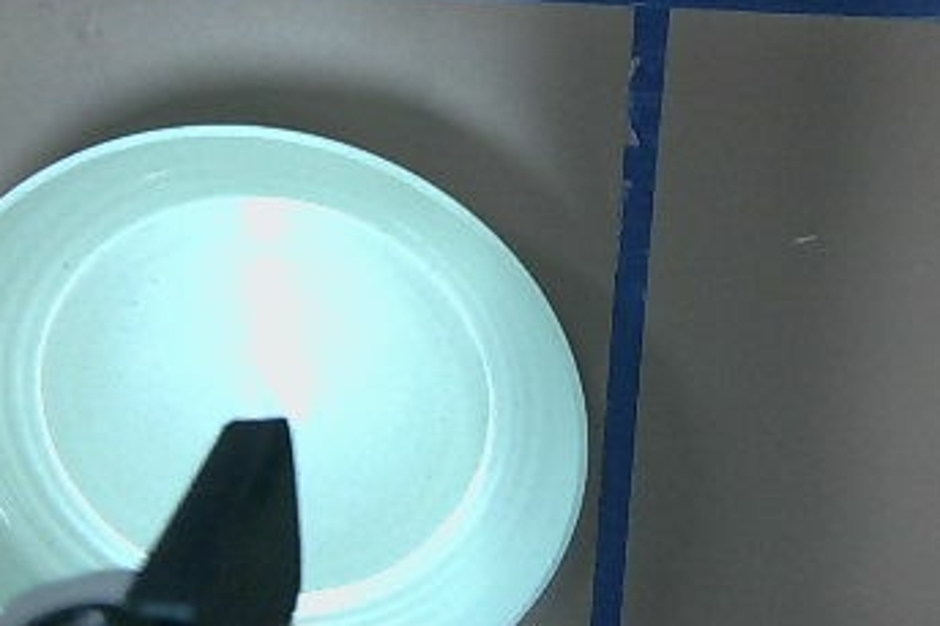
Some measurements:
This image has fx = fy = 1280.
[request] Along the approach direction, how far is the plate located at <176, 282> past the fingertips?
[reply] 0.205 metres.
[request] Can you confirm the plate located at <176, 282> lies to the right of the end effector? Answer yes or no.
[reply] No.
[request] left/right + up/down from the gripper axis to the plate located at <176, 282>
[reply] Left by 0.135 metres; down by 0.045 metres.
